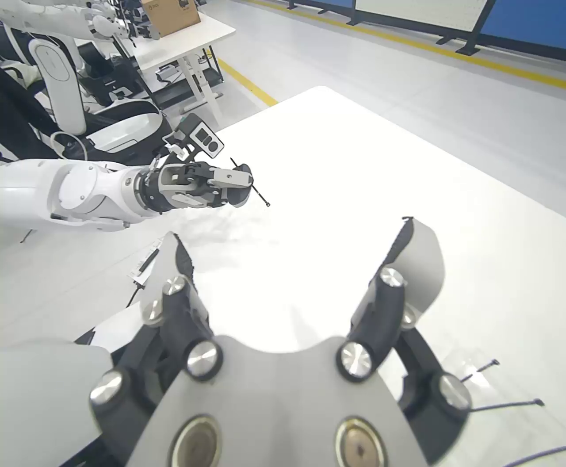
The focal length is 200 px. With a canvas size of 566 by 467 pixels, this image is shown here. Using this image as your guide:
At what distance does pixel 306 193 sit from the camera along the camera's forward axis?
0.422 meters

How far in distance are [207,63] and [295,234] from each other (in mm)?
2366

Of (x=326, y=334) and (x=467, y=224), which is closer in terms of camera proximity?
(x=326, y=334)

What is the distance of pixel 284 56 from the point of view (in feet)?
6.655

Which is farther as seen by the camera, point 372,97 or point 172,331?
point 372,97

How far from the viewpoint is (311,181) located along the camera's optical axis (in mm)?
436

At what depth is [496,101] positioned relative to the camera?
50.43 inches

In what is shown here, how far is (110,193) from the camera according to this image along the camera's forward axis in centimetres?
27.8

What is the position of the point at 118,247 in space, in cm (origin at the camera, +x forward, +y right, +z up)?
(118.4, -107.0, -16.8)

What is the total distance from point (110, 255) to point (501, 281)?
1.665 metres

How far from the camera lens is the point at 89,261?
1178 millimetres

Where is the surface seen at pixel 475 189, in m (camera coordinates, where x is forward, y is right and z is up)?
(0.368, 0.334, 0.057)

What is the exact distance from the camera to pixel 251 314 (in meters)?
0.317

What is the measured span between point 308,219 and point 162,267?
31.2 centimetres

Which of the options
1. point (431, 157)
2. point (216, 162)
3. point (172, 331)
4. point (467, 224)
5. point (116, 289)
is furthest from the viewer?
point (116, 289)

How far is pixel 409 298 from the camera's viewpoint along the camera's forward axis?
8.0 cm

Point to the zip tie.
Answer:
(262,198)

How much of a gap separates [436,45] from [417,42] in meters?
0.166
